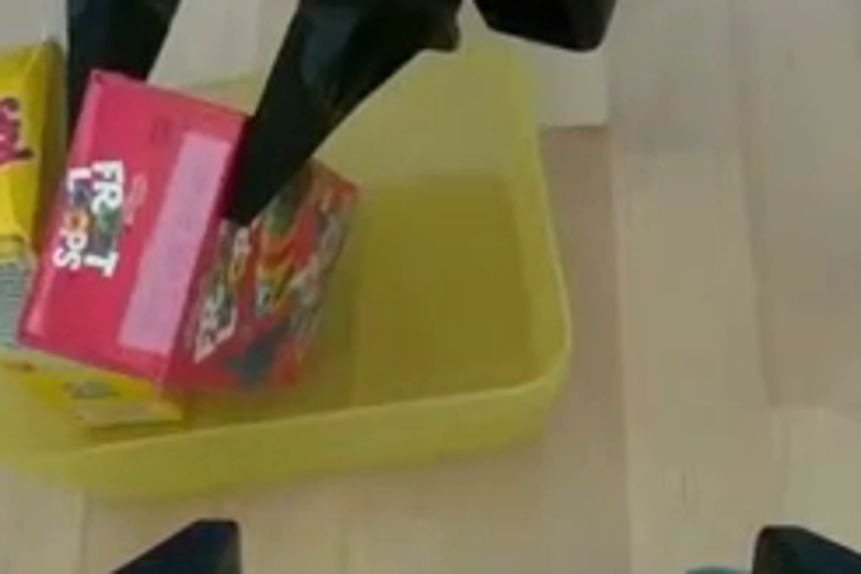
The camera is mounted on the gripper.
- Estimate the red carton's real width, not how big it looks in the image. Measure in meters. Round it.
- About 0.07 m
- Camera distance of the yellow tray (meters)? Round it.
- About 0.40 m
- For the log: distance between the red carton at (180, 295) and the yellow tray at (435, 365) (meters)? Round it.
- About 0.14 m
